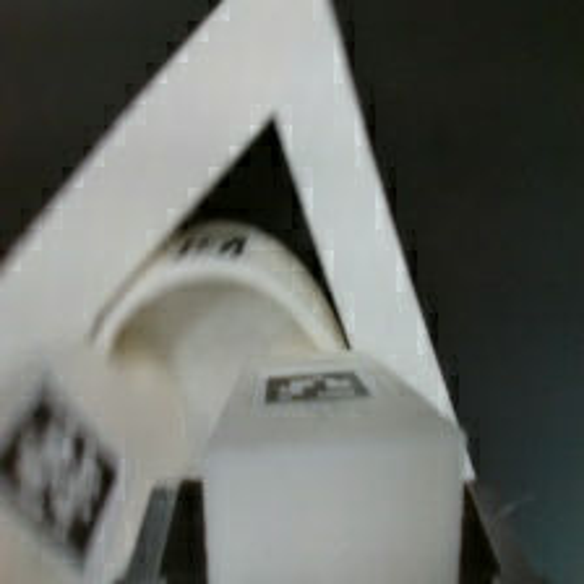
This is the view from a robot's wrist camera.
I'm trying to tell which is farther from the camera, point (x=348, y=175) or point (x=525, y=327).
Point (x=525, y=327).
I'm trying to tell which is farther from the camera, point (x=494, y=470) or point (x=129, y=116).
Point (x=494, y=470).
depth from camera for point (x=335, y=173)
Round it. Don't use digits.
Twelve centimetres.
Give me the range from the camera to point (x=329, y=63). Round it. Don't use digits.
Eleven centimetres.
How far apart are point (x=348, y=175) and point (x=329, y=63) in real space, point to point? Round it. Don't use digits.
Two centimetres.
